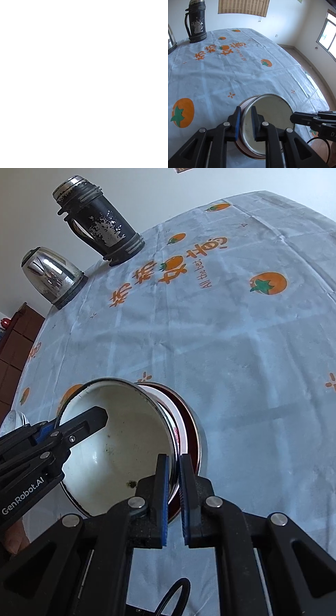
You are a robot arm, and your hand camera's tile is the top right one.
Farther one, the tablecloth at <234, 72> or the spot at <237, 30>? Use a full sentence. Checking the tablecloth at <234, 72> against the spot at <237, 30>, the farther from the camera turns out to be the spot at <237, 30>.
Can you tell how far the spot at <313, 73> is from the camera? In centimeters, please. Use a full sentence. The camera is separated from the spot at <313, 73> by 215.5 centimeters.
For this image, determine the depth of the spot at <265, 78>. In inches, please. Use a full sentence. Relative to the camera, the spot at <265, 78> sits at a depth of 11.1 inches.
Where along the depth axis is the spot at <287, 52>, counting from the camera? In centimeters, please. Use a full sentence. The spot at <287, 52> is at a depth of 47.6 centimeters.
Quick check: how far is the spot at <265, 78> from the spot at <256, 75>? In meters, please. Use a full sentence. The actual distance between the spot at <265, 78> and the spot at <256, 75> is close to 0.033 meters.
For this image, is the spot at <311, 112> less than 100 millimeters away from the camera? no
